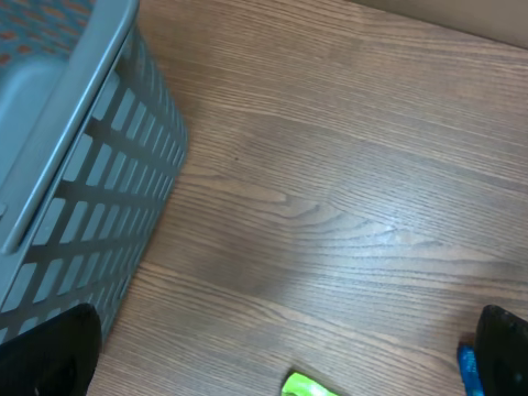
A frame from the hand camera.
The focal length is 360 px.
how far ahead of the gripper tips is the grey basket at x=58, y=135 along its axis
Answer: 0.076 m
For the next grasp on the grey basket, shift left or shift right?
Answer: left
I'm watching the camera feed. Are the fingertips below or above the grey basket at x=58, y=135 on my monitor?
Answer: below
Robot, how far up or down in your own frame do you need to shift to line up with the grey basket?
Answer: up by 0.030 m
